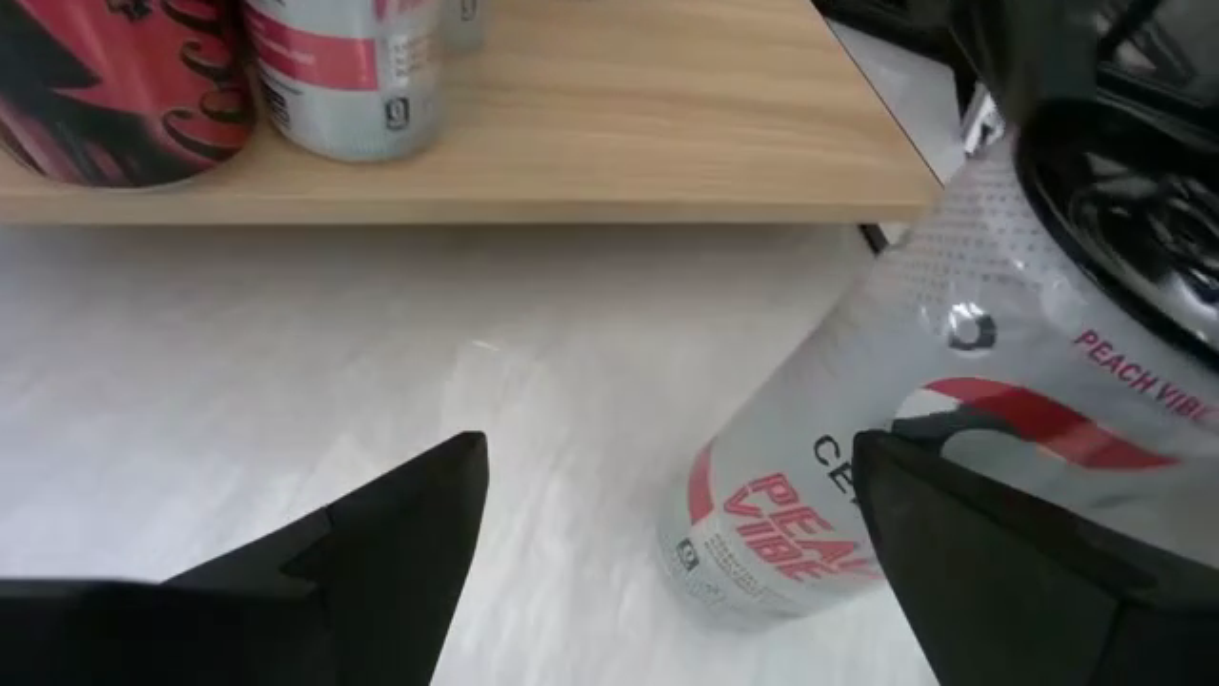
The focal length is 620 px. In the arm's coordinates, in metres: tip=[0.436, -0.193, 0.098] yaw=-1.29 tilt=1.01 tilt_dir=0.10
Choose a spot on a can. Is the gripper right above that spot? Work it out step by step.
Can: pixel (124, 84)
Spot straight below the gripper: (561, 602)
Offset right in the image ≈ -0.130 m
Offset up in the image ≈ 0.091 m
Image right, in the arm's axes = (cos(yaw), sin(yaw)) = (cos(-1.29), sin(-1.29)) = (0.277, -0.961)
Image up, in the arm's axes = (-sin(yaw), cos(yaw)) = (0.961, 0.277)
Move = offset right × image right + offset up × image up = -0.130 × (0.277, -0.961) + 0.091 × (0.961, 0.277) = (0.051, 0.150) m
Goal = tip + move = (0.436, -0.193) + (0.051, 0.150) = (0.487, -0.043) m
Distance to move = √(0.051² + 0.150²) = 0.158 m
Lined up (within 0.02 m)? 0.158 ≥ 0.02, so no
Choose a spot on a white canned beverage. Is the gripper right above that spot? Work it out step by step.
White canned beverage: pixel (349, 54)
Spot straight below the gripper: (561, 602)
Offset right in the image ≈ -0.085 m
Offset up in the image ≈ 0.118 m
Image right, in the arm's axes = (cos(yaw), sin(yaw)) = (cos(-1.29), sin(-1.29)) = (0.277, -0.961)
Image up, in the arm's axes = (-sin(yaw), cos(yaw)) = (0.961, 0.277)
Move = offset right × image right + offset up × image up = -0.085 × (0.277, -0.961) + 0.118 × (0.961, 0.277) = (0.090, 0.114) m
Goal = tip + move = (0.436, -0.193) + (0.090, 0.114) = (0.526, -0.079) m
Distance to move = √(0.090² + 0.114²) = 0.145 m
Lined up (within 0.02 m)? 0.145 ≥ 0.02, so no
